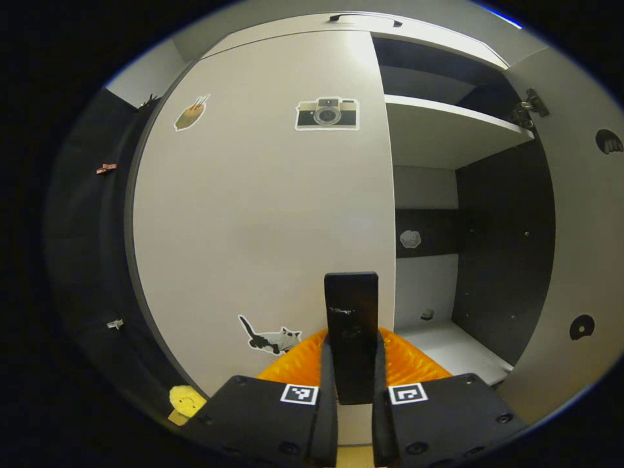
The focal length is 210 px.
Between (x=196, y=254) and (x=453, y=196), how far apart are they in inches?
19.64

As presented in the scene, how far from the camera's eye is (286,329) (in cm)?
15.1

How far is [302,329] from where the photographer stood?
0.488 ft

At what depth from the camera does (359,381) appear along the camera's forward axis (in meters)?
0.113

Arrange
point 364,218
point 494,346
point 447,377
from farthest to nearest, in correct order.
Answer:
point 494,346
point 364,218
point 447,377

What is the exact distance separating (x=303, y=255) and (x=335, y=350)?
0.253ft

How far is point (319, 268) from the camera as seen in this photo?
0.144 meters

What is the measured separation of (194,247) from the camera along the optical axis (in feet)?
0.513

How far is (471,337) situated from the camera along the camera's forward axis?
0.313 meters

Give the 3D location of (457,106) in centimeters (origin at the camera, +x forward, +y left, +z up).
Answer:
(29.9, -31.0, 34.0)

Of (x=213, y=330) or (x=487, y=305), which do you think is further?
(x=487, y=305)

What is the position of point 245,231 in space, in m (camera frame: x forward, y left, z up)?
(0.149, 0.050, 0.002)

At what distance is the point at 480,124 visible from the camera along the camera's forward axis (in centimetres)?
16.3

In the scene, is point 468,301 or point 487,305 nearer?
point 487,305

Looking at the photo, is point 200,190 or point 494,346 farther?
point 494,346

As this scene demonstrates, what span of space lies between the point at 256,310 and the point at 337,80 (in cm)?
22.7

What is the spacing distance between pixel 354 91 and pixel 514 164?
0.284 m

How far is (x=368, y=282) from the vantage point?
0.109 m

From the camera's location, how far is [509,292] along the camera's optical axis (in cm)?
21.6

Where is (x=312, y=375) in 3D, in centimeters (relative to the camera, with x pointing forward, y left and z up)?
(7.9, 0.3, -7.7)

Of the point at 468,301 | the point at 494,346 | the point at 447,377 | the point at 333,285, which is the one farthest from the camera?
the point at 468,301

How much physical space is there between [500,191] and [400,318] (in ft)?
1.312

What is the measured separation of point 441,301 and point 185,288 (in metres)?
0.524
